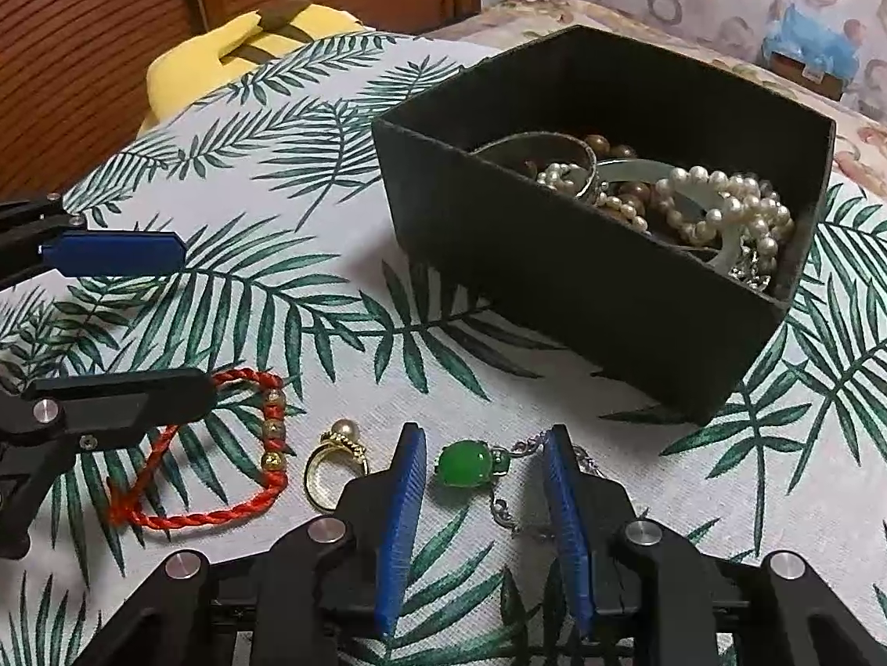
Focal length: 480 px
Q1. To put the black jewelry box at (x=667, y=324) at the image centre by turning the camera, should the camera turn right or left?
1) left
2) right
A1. 2)

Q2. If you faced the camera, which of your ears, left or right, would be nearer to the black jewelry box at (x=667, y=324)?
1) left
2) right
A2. 1)

